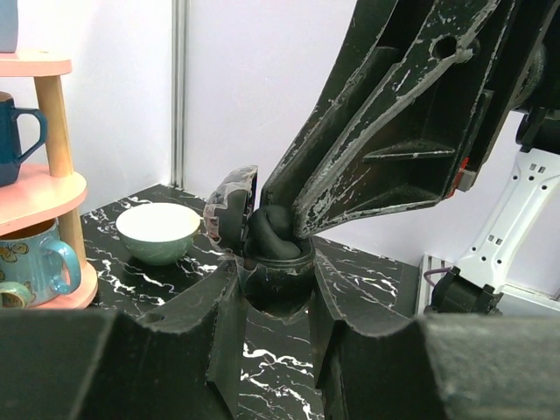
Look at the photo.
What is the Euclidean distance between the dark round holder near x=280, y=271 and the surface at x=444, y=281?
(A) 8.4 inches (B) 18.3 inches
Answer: B
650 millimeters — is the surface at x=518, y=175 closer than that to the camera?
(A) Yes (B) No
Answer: A
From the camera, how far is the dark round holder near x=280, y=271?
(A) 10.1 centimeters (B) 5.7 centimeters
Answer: A
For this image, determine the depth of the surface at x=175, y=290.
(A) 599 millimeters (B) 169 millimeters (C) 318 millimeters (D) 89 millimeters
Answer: A
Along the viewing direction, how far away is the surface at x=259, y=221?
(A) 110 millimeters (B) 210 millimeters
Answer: A
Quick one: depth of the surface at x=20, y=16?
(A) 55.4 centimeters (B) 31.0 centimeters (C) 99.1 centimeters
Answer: A
